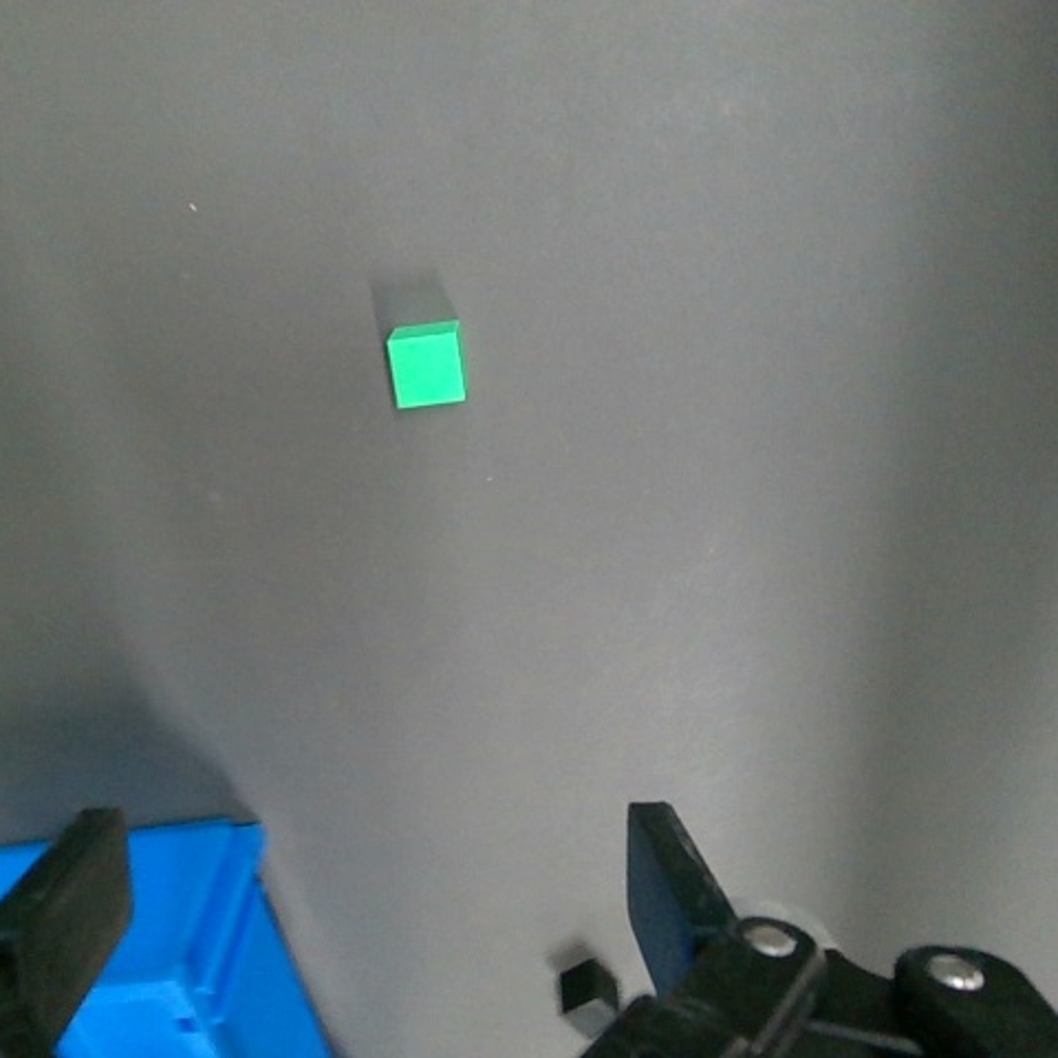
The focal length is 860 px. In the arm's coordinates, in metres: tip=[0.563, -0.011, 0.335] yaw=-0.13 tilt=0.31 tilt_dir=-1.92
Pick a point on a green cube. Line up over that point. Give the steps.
Green cube: at (426, 369)
Going straight down, the gripper lands at: (455, 418)
Offset right in the image ~ -0.013 m
Offset up in the image ~ 0.034 m
Image right, in the arm's axes = (cos(yaw), sin(yaw)) = (cos(-0.13), sin(-0.13)) = (0.992, -0.130)
Image up, in the arm's axes = (-sin(yaw), cos(yaw)) = (0.130, 0.992)
Move = offset right * image right + offset up * image up = -0.013 * (0.992, -0.130) + 0.034 * (0.130, 0.992) = (-0.008, 0.035) m
Goal = tip + move = (0.563, -0.011) + (-0.008, 0.035) = (0.555, 0.024) m
Distance to move = sqrt((-0.008)**2 + 0.035**2) = 0.036 m
Lined up already (within 0.02 m)? 0.036 >= 0.02, so no
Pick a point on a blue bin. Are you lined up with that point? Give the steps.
Blue bin: at (199, 948)
Going straight down, the gripper lands at: (455, 418)
Offset right in the image ~ -0.149 m
Offset up in the image ~ -0.289 m
Image right, in the arm's axes = (cos(yaw), sin(yaw)) = (cos(-0.13), sin(-0.13)) = (0.992, -0.130)
Image up, in the arm's axes = (-sin(yaw), cos(yaw)) = (0.130, 0.992)
Move = offset right * image right + offset up * image up = -0.149 * (0.992, -0.130) + (-0.289) * (0.130, 0.992) = (-0.185, -0.267) m
Goal = tip + move = (0.563, -0.011) + (-0.185, -0.267) = (0.378, -0.278) m
Distance to move = sqrt((-0.185)**2 + (-0.267)**2) = 0.325 m
Lined up (within 0.02 m)? 0.325 >= 0.02, so no
